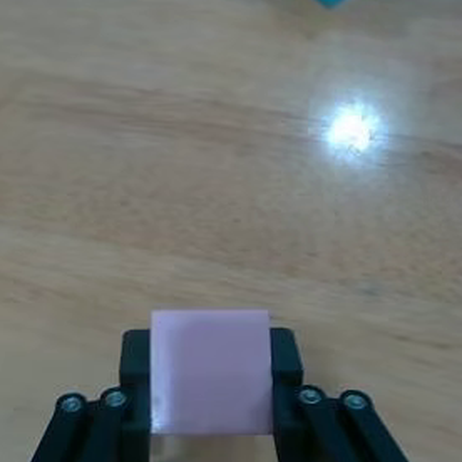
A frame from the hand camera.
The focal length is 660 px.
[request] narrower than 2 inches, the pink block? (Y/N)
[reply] Y
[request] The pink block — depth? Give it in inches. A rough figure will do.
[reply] 6
